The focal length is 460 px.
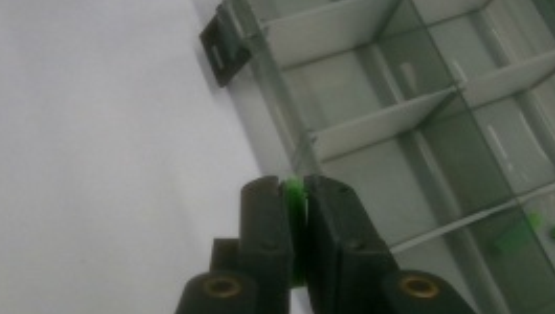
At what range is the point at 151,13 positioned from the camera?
221 millimetres

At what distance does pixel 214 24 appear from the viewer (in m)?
0.200

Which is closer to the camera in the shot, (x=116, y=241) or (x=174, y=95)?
(x=116, y=241)

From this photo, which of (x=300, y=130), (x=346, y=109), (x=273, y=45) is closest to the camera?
(x=300, y=130)

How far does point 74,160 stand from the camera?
0.193 meters

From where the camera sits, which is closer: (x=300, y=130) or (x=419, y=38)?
(x=300, y=130)

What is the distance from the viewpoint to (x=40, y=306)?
0.173 m

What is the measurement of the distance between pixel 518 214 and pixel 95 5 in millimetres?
205

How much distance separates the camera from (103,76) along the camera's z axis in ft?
0.680

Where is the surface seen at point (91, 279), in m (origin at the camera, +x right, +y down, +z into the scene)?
(-0.076, 0.050, 0.179)

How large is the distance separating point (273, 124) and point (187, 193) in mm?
50

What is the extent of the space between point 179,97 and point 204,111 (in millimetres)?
14

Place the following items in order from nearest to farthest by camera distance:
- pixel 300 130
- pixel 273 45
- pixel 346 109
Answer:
pixel 300 130
pixel 273 45
pixel 346 109

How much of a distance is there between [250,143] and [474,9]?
5.28 inches

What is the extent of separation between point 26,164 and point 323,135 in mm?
128

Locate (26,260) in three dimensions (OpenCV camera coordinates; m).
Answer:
(-0.103, 0.042, 0.178)

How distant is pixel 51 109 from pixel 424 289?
0.184 m

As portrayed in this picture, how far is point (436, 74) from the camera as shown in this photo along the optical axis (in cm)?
19.1

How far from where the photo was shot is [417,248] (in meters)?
0.199

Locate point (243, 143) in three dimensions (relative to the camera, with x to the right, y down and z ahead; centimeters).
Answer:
(-1.5, -0.6, 20.6)

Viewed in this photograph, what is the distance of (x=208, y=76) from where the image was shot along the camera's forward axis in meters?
0.214

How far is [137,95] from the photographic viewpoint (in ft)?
0.677

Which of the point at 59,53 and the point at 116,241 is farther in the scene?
the point at 59,53
